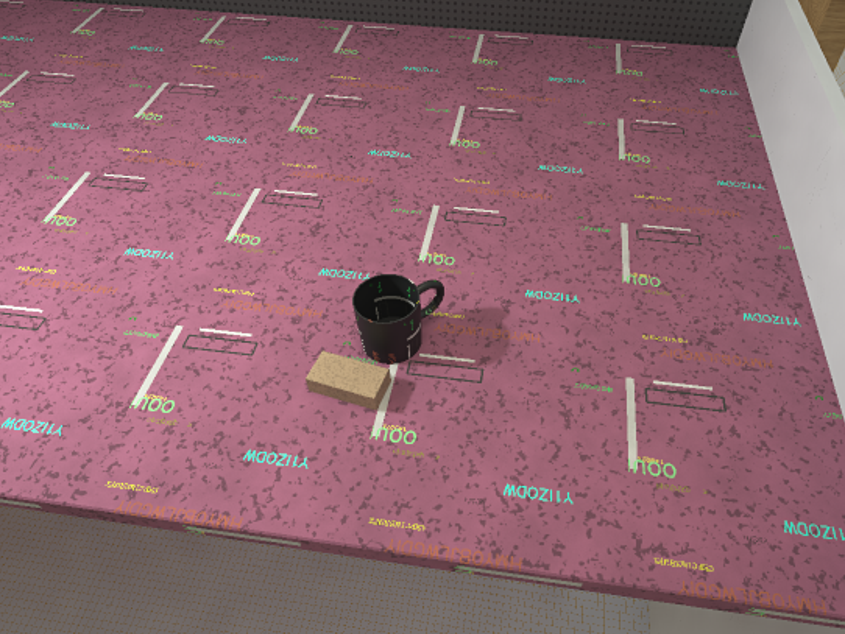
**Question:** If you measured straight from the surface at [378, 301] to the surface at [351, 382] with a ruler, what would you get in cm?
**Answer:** 10.6

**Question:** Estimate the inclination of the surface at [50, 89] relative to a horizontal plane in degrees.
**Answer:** 0

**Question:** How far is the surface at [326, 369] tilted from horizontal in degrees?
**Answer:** 0

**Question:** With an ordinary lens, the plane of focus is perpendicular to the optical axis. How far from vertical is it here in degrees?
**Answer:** 49

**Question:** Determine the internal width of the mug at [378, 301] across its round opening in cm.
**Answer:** 6.7

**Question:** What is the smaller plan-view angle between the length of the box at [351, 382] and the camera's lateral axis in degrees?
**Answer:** 21

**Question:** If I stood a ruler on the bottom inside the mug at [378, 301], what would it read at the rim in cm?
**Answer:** 6.8

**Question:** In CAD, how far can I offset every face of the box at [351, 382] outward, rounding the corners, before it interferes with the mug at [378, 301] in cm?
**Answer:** 1.8

